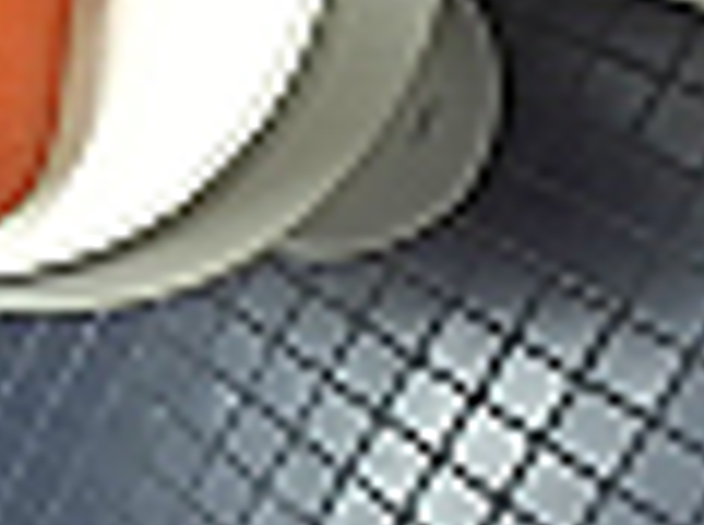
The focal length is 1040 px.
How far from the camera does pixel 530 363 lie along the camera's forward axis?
78.3cm

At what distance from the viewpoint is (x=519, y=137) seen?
797 mm

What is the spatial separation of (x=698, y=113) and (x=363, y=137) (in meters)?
0.41

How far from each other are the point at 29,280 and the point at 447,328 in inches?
16.66

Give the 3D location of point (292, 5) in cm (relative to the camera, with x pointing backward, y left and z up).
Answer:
(-36.0, 2.1, 9.0)

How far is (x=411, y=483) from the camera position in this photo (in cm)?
80.9

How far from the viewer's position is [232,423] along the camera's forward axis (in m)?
0.87

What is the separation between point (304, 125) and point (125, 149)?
0.223 feet

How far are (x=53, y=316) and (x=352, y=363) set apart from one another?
0.970ft

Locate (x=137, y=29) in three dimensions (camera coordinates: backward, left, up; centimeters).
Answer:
(-38.2, 8.1, 8.8)

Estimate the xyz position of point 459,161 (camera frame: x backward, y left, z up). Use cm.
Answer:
(-77.1, -7.5, 7.4)

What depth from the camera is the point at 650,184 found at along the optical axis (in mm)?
762

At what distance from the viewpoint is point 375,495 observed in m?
0.82

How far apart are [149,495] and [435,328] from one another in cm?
28.8

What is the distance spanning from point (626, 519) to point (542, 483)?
5.6 cm

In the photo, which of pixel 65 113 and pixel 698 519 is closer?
pixel 65 113

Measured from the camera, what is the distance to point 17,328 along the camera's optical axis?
95.7 centimetres

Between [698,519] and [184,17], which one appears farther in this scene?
[698,519]

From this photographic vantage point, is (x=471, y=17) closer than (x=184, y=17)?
No

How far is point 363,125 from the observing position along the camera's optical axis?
41.0 centimetres

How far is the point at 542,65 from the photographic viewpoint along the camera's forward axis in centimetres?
79.4
